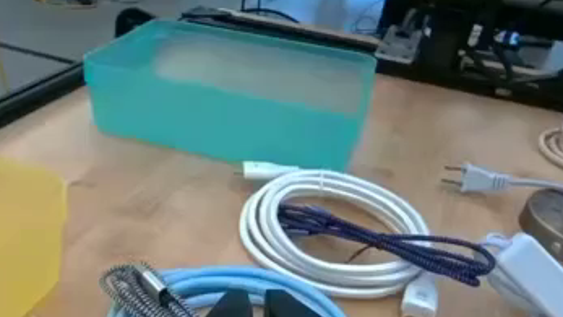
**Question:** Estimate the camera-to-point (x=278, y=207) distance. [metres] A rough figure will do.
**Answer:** Estimated at 0.40 m.

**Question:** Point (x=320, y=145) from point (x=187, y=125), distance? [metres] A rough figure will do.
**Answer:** Roughly 0.12 m.

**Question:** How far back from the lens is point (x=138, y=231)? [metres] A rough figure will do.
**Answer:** 0.36 m or so.

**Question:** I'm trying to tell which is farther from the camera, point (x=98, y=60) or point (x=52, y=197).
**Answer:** The more distant is point (x=98, y=60).

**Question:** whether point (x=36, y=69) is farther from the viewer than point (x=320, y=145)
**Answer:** yes

